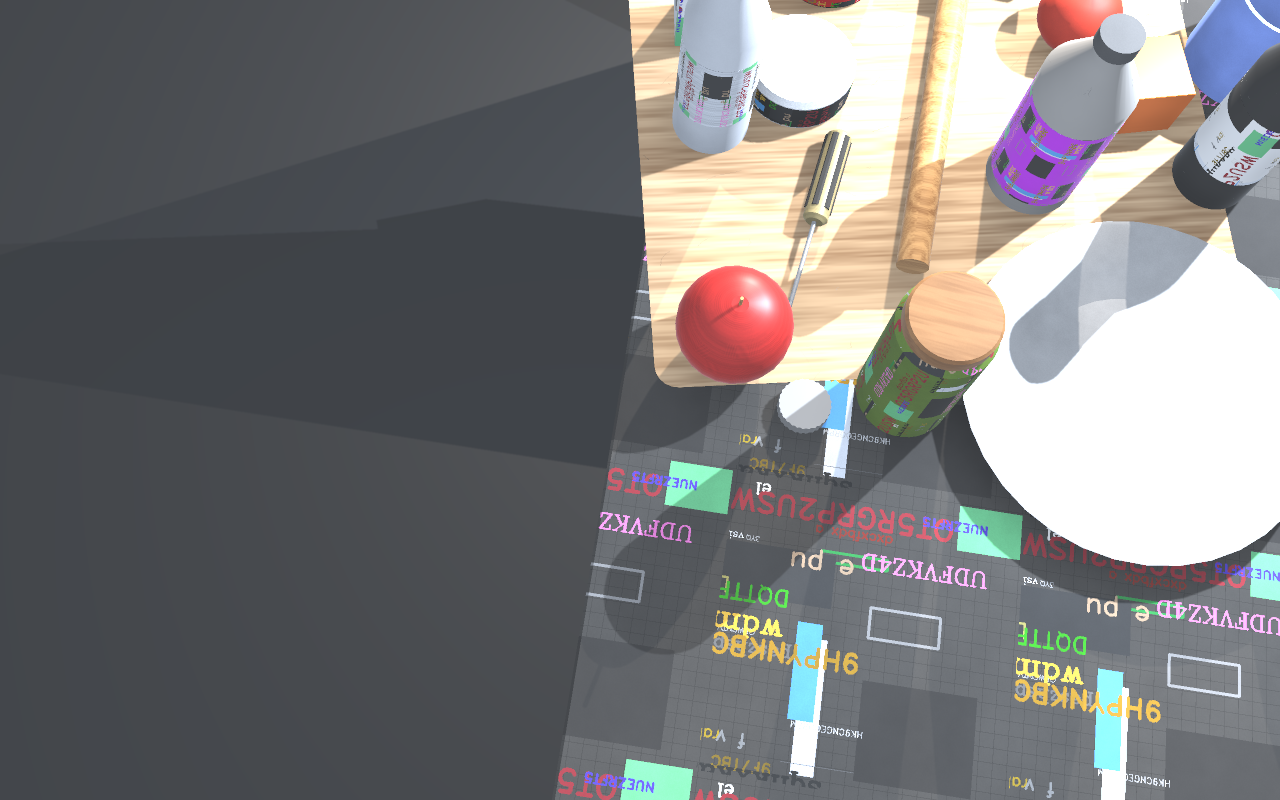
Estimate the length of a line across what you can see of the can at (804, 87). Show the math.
Physical size ≈ 8.8 cm
Opposite edges: (795, 127), (820, 18)
Apparent size = √((820 − 795)² + (127 − 18)²) = 112 px
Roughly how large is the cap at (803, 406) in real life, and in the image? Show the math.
Physical size ≈ 3.9 cm
Opposite edges: (792, 429), (816, 382)
Apparent size = √((816 − 792)² + (429 − 382)²) = 53 px
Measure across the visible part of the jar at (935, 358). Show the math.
Physical size ≈ 6.7 cm
Opposite edges: (889, 320), (969, 387)
Apparent size = √((969 − 889)² + (387 − 320)²) = 104 px
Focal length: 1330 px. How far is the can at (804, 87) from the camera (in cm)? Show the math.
Depth = focal length × physical size / apparent size = 1330 × 8.8 / 112 = 104.5 cm
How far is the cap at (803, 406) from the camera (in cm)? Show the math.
Depth = focal length × physical size / apparent size = 1330 × 3.9 / 53 = 97.9 cm
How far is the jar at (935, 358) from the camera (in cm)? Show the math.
Depth = focal length × physical size / apparent size = 1330 × 6.7 / 104 = 85.7 cm
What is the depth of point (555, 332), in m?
1.752
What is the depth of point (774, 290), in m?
0.924
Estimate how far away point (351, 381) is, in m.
1.720
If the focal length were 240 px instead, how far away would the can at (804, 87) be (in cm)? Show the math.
Depth = focal length × physical size / apparent size = 240 × 8.8 / 112 = 18.9 cm
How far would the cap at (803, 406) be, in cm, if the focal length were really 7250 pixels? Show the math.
Depth = focal length × physical size / apparent size = 7250 × 3.9 / 53 = 533.5 cm
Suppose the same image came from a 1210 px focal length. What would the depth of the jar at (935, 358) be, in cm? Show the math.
Depth = focal length × physical size / apparent size = 1210 × 6.7 / 104 = 78.0 cm
